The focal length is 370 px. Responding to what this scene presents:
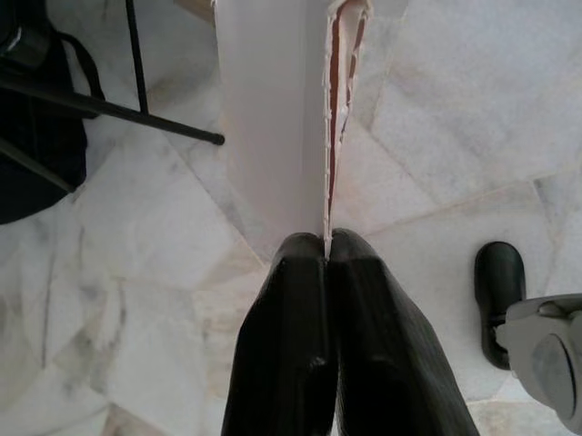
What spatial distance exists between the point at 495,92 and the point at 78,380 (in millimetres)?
1060

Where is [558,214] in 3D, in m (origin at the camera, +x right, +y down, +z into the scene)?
(0.426, -0.005, 0.585)

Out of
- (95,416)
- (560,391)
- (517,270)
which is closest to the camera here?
(560,391)

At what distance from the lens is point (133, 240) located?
853 millimetres

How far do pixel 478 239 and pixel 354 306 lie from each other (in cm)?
62.3

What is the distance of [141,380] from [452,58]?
904 mm

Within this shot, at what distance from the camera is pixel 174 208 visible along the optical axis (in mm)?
831

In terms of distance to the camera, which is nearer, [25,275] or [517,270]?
[517,270]

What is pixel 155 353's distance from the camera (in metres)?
0.799

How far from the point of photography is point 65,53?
93.1cm

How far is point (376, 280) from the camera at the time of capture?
68 millimetres

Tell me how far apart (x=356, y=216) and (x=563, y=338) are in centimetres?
40.5

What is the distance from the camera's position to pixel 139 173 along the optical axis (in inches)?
34.35

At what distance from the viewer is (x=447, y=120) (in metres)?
0.649

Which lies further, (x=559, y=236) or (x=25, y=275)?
(x=25, y=275)

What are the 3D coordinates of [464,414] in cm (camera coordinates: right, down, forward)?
(2.6, 3.0, 5.5)

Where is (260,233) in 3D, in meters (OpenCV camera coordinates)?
(-0.064, 0.032, 0.740)

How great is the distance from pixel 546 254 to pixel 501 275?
8.9 cm

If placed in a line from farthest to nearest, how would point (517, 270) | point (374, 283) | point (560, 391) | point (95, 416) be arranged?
point (95, 416), point (517, 270), point (560, 391), point (374, 283)

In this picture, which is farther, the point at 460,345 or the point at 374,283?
the point at 460,345

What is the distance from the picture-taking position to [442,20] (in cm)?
67.8

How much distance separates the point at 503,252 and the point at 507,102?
0.856ft

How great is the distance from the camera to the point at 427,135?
2.150 feet
